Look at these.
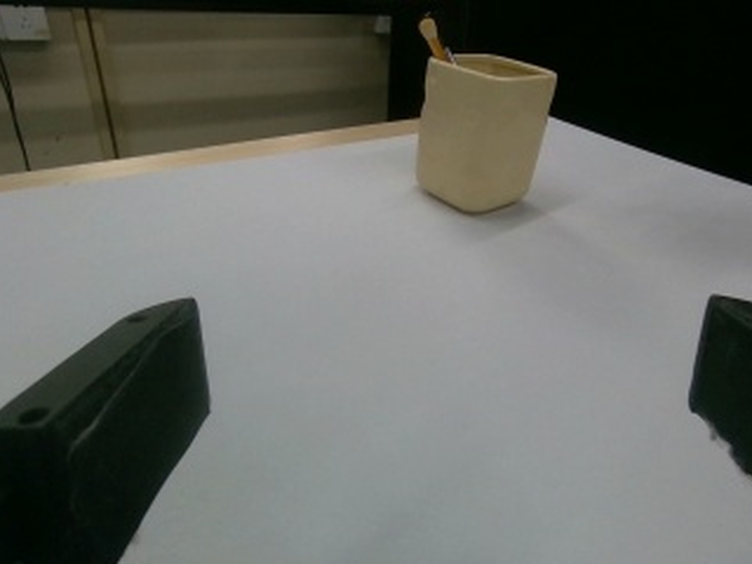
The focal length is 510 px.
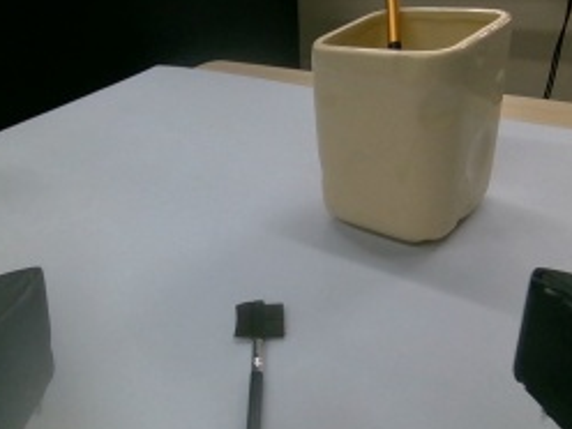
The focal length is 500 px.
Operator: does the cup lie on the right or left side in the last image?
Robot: right
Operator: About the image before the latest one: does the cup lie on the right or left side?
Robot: right
